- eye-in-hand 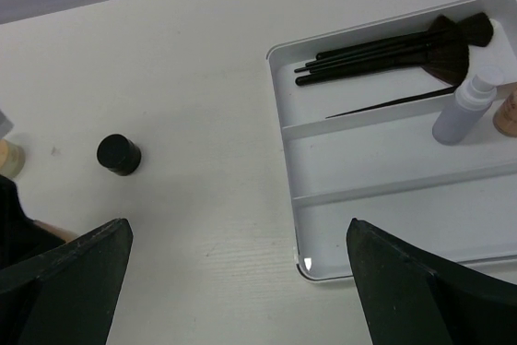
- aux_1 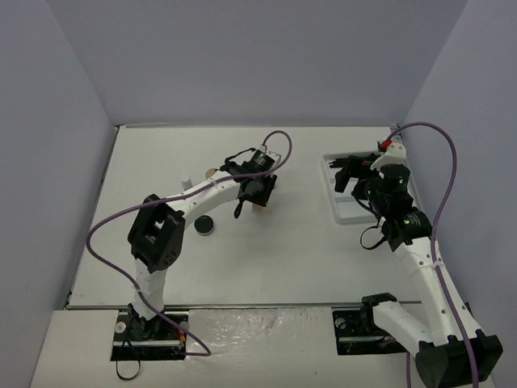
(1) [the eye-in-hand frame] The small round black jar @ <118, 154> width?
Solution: about 5.4 centimetres
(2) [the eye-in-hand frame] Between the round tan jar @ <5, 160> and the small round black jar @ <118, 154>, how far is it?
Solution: about 17.4 centimetres
